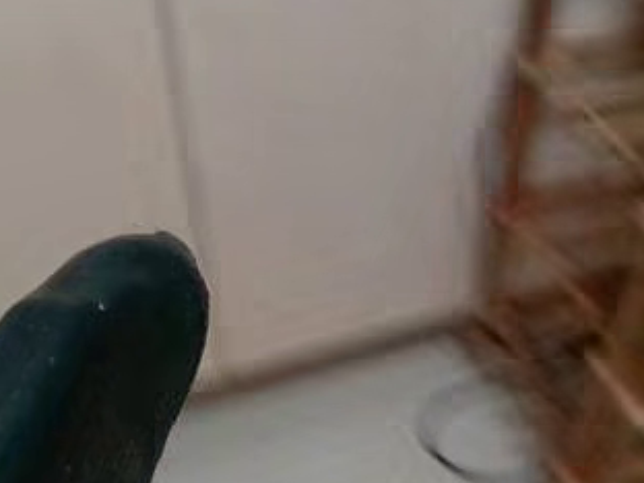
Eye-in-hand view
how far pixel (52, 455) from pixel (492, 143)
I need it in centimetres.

74.0 cm

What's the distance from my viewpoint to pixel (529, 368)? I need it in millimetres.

934 mm

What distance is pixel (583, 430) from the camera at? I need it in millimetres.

795 mm

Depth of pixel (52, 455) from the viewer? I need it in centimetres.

6.6 cm

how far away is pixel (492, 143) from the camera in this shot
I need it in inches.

30.5 in

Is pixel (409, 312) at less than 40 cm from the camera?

Nope

